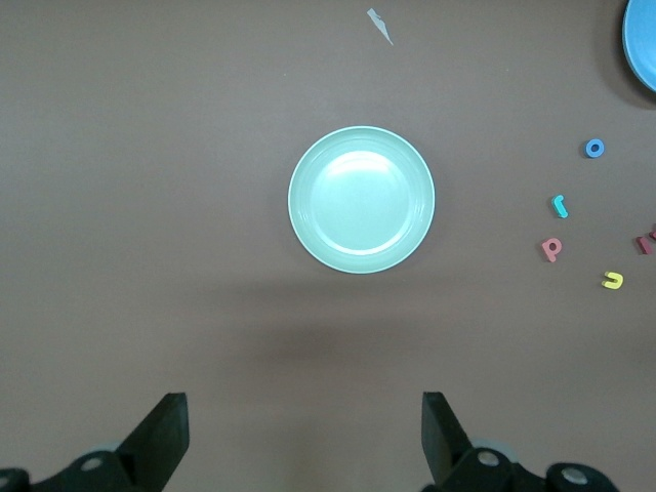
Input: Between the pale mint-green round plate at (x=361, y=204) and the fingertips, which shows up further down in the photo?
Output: The fingertips
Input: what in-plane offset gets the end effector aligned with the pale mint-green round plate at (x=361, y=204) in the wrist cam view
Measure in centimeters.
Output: 5.2 cm to the right, then 9.2 cm up
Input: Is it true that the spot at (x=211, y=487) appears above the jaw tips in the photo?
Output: No
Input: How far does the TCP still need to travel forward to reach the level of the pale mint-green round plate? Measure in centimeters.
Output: About 40.2 cm
